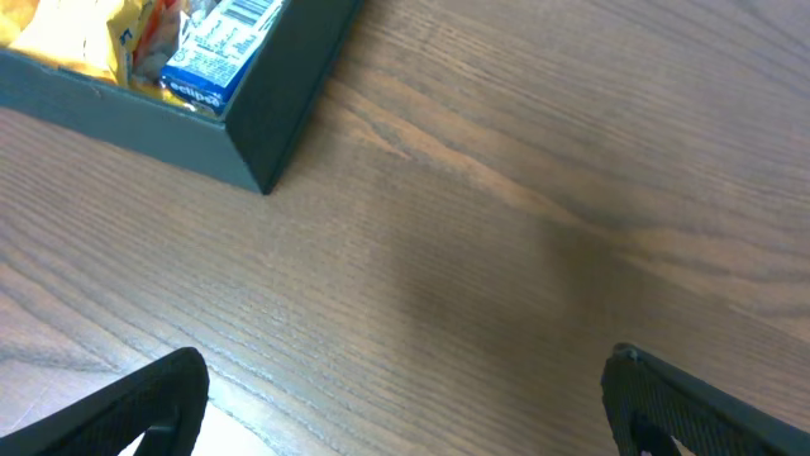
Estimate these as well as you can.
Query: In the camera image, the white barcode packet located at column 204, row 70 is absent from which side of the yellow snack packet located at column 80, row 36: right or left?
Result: Left
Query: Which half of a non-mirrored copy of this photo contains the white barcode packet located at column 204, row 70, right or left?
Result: Left
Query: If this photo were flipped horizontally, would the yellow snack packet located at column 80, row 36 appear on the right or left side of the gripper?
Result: Right
